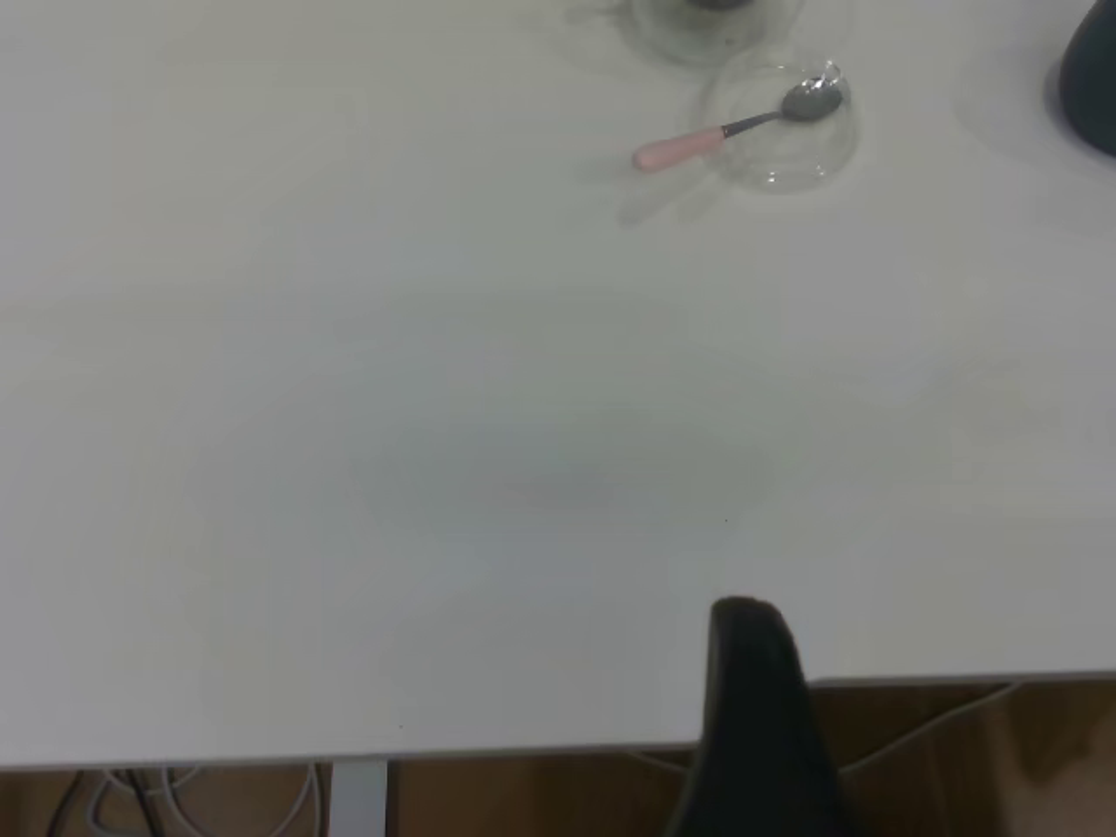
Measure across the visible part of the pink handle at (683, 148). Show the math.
Real span ≈ 5.1 cm
Edges: (633, 162), (722, 138)
Span in pixels = √((722 - 633)² + (162 - 138)²) = 92 px
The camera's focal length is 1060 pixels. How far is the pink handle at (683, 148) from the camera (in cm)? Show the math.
Depth = focal length · real span / span in pixels = 1060 · 5.1 / 92 = 58.8 cm
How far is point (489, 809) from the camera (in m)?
1.124
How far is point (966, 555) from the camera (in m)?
0.486
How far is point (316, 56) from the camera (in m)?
0.602
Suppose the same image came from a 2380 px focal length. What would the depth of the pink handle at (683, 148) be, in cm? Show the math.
Depth = focal length · real span / span in pixels = 2380 · 5.1 / 92 = 131.9 cm
